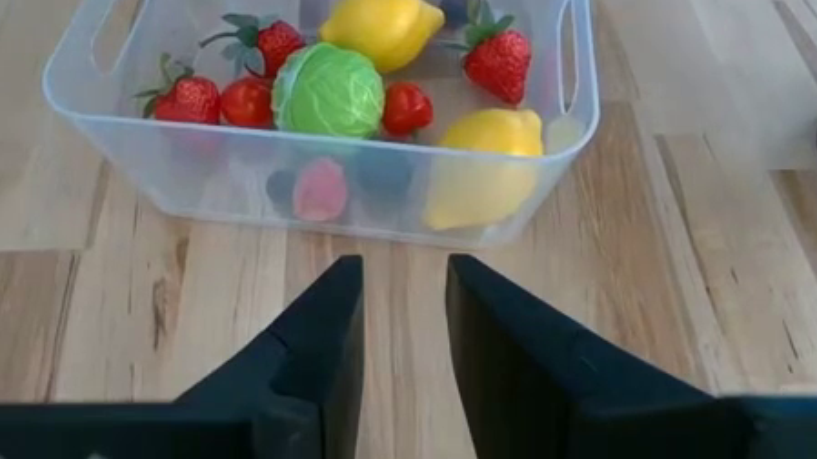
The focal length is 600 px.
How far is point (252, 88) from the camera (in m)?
0.283
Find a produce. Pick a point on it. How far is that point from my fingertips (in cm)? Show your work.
Where the fingertips would meet: at (412, 280), depth ≈ 10.9 cm
Produce: at (384, 22), depth ≈ 28.0 cm
Forward = object depth - fingertip depth = 28.0 - 10.9 = 17.1 cm
Right of the fingertips ≈ 0.4 cm
Down from the fingertips ≈ -9.2 cm
Straight-line distance = √(forward² + right² + down²) = √(17.1² + 0.4² + (-9.2)²) = 19.4 cm
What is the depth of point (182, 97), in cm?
28.1
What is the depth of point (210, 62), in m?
0.325
